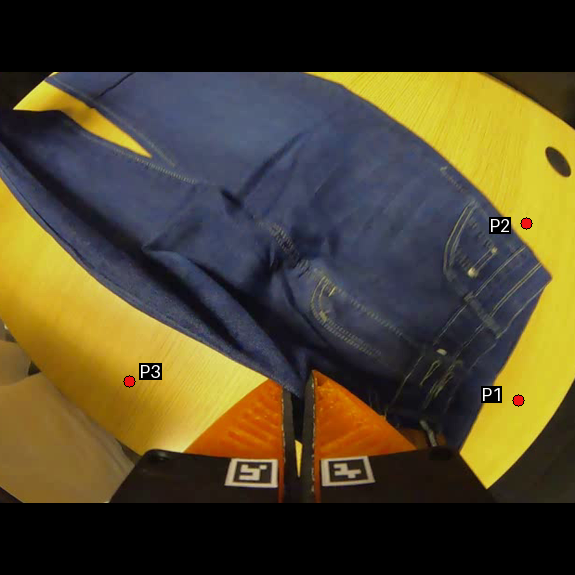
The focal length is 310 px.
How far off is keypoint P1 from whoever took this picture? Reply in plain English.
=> From where the picture was taken, keypoint P1 is about 21cm away.
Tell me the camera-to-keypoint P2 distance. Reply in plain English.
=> Keypoint P2 appears at a camera distance of 22cm.
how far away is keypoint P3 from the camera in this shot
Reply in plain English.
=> Along the camera's viewing axis, keypoint P3 is 24cm out.
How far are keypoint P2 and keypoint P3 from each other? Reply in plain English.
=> Keypoint P3 lies at a distance from keypoint P2 of about 42cm.
